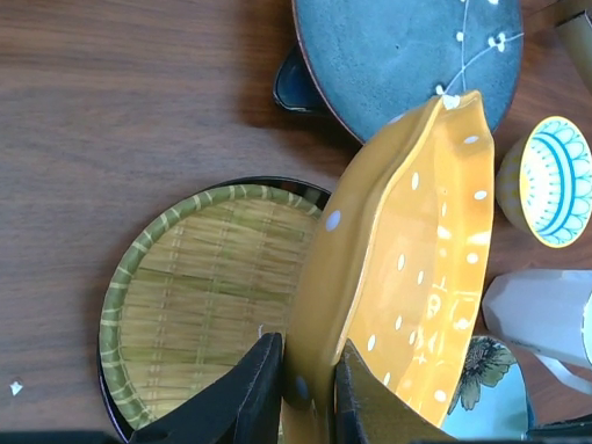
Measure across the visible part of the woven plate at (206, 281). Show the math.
True span ≈ 15.7 cm
Edge pixels: (101, 360), (314, 206)
Apparent span = sqrt((314 - 101)^2 + (360 - 206)^2) = 263 px
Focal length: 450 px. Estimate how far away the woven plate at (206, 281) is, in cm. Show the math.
Distance = focal length * true span / apparent span = 450 * 15.7 / 263 = 26.9 cm
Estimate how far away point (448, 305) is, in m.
0.256
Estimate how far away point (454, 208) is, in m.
0.242
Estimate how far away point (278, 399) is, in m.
0.134
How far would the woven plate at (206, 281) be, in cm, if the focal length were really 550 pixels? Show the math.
Distance = focal length * true span / apparent span = 550 * 15.7 / 263 = 32.8 cm
